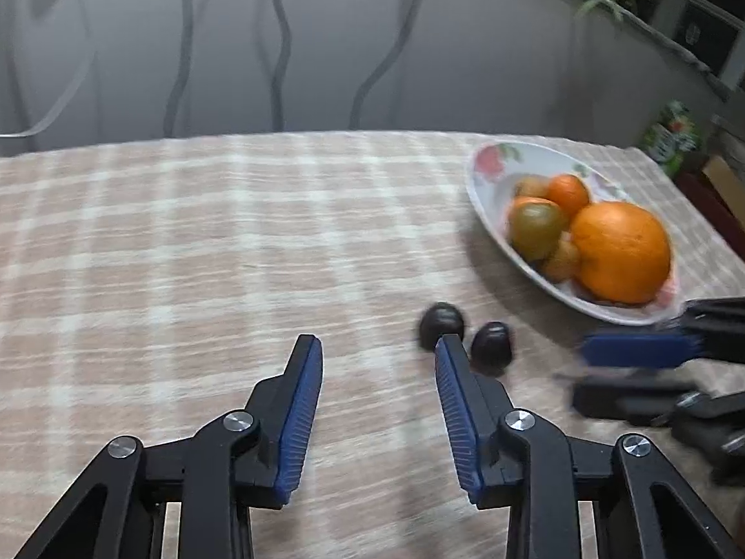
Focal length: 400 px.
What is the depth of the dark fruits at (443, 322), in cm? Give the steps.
True span ≈ 2.4 cm
Endpoints: (416, 334), (463, 315)
Apparent span = √((463 - 416)² + (334 - 315)²) = 51 px
Depth = focal length · true span / apparent span = 400 · 2.4 / 51 = 18.8 cm
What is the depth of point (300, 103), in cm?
47.7
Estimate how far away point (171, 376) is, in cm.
14.6
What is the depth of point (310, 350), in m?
0.113
